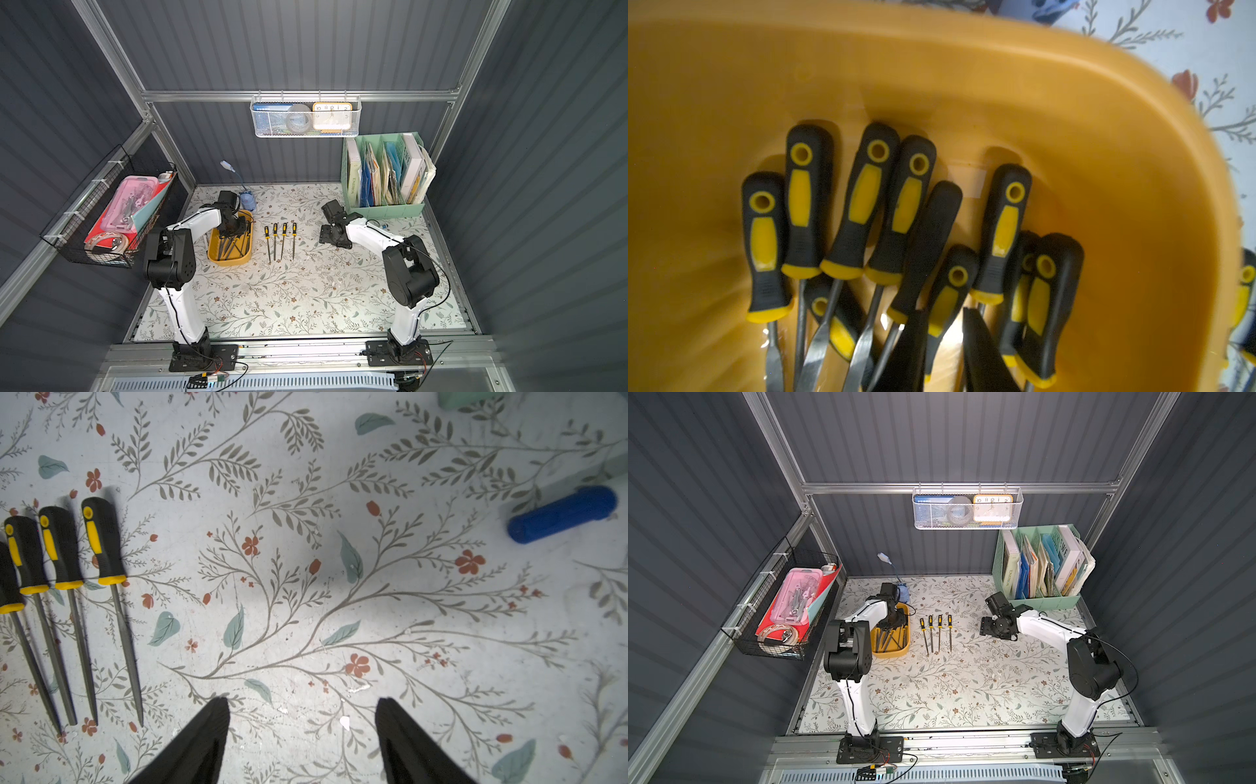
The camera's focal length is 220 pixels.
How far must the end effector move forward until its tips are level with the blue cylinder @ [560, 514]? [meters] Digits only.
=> 0.054
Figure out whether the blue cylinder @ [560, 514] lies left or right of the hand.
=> right
